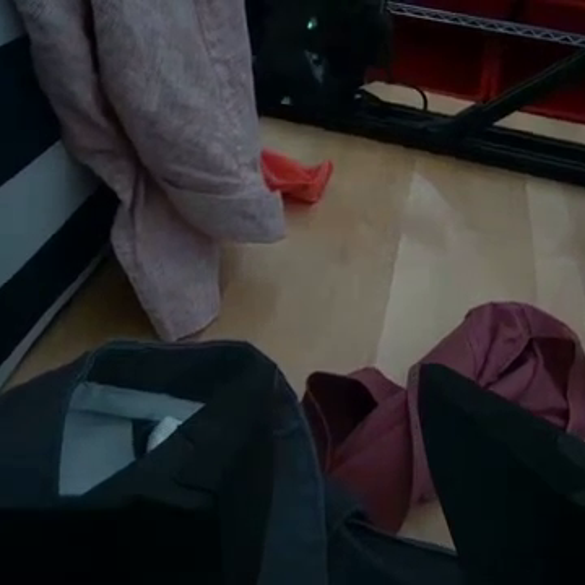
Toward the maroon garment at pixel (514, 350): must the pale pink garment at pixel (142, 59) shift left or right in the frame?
Right.

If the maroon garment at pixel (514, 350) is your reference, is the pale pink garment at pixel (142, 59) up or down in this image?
Up.

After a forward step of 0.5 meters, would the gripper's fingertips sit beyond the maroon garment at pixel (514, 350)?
Yes.

